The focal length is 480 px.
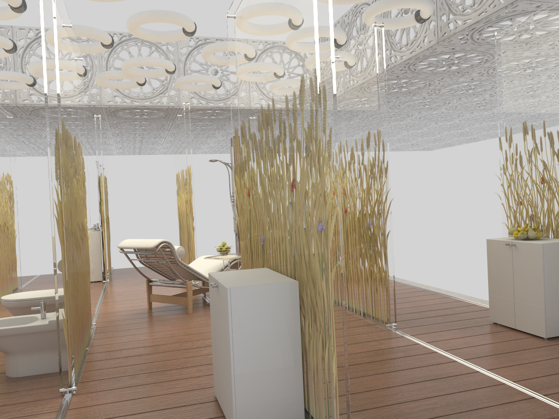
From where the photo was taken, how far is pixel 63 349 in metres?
3.04

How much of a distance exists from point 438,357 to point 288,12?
96.7 inches

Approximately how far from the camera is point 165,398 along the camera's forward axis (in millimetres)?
2852

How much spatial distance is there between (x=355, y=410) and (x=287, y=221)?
3.50 ft

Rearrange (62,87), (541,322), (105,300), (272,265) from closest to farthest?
1. (272,265)
2. (62,87)
3. (541,322)
4. (105,300)

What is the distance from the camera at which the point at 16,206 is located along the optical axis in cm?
720

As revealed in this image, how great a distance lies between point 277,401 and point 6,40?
5120mm

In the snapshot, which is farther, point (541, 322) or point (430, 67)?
point (430, 67)

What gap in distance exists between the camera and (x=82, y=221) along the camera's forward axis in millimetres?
3887

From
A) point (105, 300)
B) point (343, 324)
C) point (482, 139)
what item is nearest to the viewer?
point (343, 324)

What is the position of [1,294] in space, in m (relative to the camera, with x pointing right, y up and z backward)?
(-3.55, -1.09, -6.19)

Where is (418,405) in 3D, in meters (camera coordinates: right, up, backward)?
(0.74, -1.05, -2.60)

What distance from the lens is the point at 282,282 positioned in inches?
93.5

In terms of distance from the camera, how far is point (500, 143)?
14.6 ft

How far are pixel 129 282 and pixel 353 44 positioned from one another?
5017mm

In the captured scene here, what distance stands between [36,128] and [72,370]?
7871 millimetres

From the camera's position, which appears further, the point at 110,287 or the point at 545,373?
the point at 110,287

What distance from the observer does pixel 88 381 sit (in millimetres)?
3205

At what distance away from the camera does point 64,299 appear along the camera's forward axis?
319cm

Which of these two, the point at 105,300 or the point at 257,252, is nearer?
the point at 257,252

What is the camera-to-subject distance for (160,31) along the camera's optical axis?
17.8 ft

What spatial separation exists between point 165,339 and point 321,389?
7.53 feet

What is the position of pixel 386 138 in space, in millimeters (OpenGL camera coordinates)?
(911, 600, -4112)
